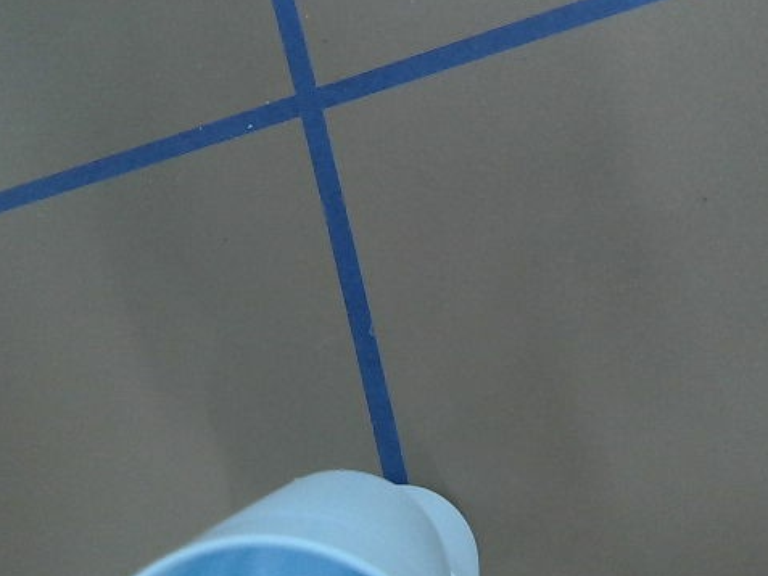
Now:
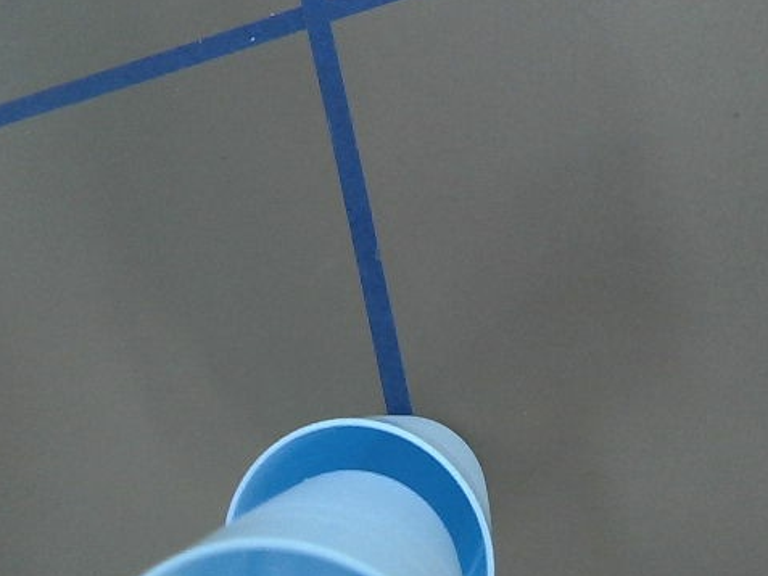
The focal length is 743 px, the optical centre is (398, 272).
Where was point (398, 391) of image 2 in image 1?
[394, 461]
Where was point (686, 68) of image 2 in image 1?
[658, 154]
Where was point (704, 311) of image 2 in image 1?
[680, 384]
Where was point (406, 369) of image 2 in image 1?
[401, 439]
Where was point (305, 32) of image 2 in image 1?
[299, 120]
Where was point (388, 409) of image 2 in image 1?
[385, 475]
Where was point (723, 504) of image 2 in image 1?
[702, 567]
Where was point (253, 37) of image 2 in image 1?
[250, 124]
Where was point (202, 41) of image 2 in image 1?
[202, 127]
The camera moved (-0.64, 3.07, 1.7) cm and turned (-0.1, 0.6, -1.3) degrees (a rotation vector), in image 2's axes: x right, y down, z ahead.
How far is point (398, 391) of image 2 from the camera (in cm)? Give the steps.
Same point in image 1: (394, 461)
Lens distortion: small
With the camera's turn undone = (394, 461) rotated by (0.1, -0.6, 1.3) degrees = (382, 459)
Disparity in y = 459 - 391 = 68 px
Pixels from centre = 459 - 272 = 187 px
Depth = (focal length * move down - pixels from centre * move ahead) / disparity = (743 * 3.07 - 187 * 1.7) / 68 = (2281.01 - 317.9) / 68 = 1963.11 / 68 = 28.9 cm
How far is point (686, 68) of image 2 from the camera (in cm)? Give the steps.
Same point in image 1: (658, 154)
Lens distortion: small
With the camera's turn undone = (658, 154) rotated by (0.1, -0.6, 1.3) degrees = (652, 159)
Disparity in y = 159 - 68 = 91 px
Pixels from centre = 159 - 272 = -113 px
Depth = (focal length * move down - pixels from centre * move ahead) / disparity = (743 * 3.07 - (-113) * 1.7) / 91 = (2281.01 - (-192.1)) / 91 = 2473.11 / 91 = 27.2 cm
